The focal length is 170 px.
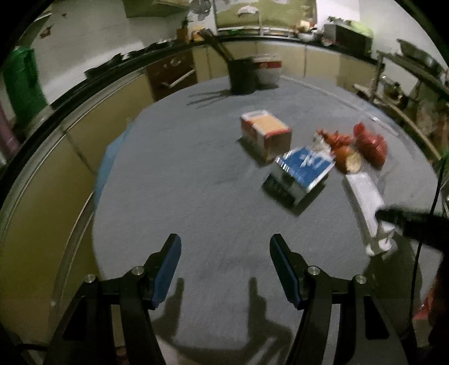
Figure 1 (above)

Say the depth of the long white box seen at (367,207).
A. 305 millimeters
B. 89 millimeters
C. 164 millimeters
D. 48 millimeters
C. 164 millimeters
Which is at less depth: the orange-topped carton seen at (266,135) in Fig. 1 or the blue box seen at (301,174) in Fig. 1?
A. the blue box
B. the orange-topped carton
A. the blue box
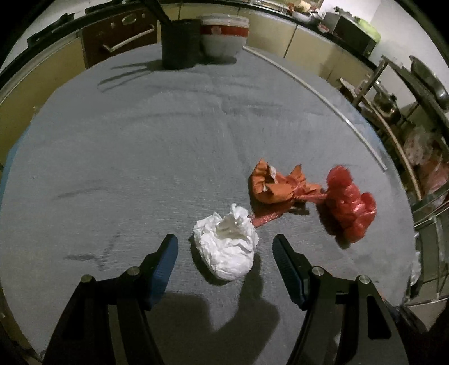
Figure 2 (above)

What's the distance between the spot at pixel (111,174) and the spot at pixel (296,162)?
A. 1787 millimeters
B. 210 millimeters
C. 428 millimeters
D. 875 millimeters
B. 210 millimeters
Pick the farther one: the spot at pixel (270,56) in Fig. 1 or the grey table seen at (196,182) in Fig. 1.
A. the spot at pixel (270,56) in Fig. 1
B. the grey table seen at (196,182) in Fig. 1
A. the spot at pixel (270,56) in Fig. 1
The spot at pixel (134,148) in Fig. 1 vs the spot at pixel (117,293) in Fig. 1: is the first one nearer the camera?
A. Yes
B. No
B. No
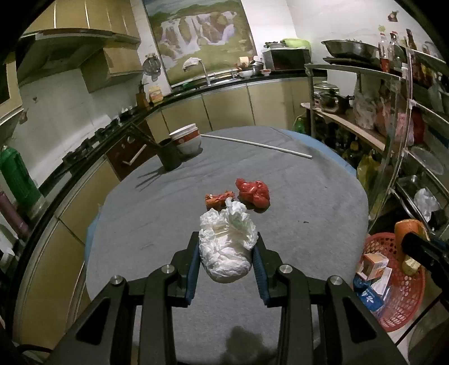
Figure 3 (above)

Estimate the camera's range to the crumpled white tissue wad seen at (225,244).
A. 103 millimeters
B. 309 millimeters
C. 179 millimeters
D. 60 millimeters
A. 103 millimeters
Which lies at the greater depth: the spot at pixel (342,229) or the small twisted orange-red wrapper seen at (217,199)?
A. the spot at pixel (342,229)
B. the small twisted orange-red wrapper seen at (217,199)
B. the small twisted orange-red wrapper seen at (217,199)
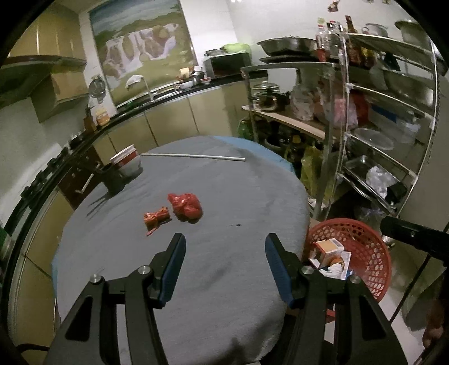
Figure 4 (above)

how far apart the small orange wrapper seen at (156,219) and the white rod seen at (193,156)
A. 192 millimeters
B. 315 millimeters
B. 315 millimeters
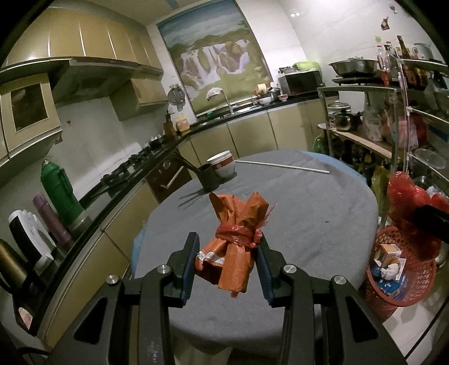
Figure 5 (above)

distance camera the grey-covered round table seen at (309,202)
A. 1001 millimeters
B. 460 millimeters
B. 460 millimeters
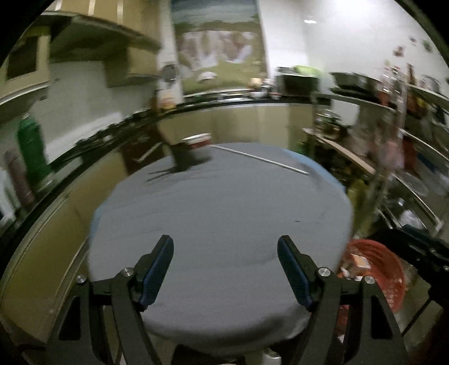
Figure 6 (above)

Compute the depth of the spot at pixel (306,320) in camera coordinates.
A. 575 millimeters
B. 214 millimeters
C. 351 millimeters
B. 214 millimeters
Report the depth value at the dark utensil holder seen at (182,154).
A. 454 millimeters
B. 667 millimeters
B. 667 millimeters
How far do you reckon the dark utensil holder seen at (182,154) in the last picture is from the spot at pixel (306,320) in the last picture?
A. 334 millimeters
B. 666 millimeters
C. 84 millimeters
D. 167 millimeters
B. 666 millimeters
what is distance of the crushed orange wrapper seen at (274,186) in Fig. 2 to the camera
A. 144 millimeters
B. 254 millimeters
A. 144 millimeters
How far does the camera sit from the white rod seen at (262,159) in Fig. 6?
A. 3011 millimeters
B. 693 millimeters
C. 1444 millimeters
B. 693 millimeters
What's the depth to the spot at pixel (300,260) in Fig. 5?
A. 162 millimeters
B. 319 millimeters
B. 319 millimeters
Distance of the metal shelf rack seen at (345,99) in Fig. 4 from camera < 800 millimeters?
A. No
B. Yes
B. Yes
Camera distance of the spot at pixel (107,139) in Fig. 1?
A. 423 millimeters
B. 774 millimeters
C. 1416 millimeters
A. 423 millimeters
